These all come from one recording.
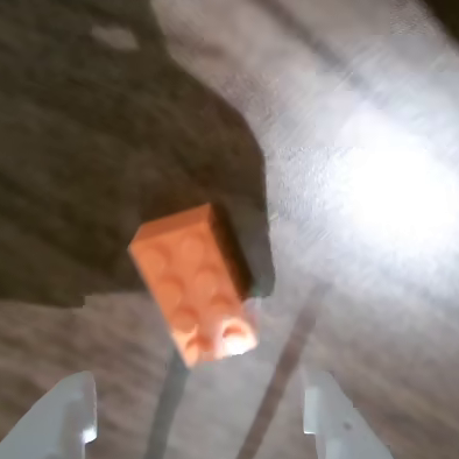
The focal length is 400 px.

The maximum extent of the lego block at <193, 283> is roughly 3.4 cm.
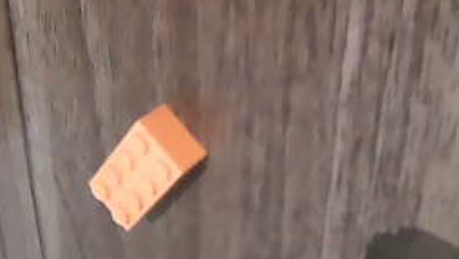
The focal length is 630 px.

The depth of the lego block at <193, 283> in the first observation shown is 8.6 cm.
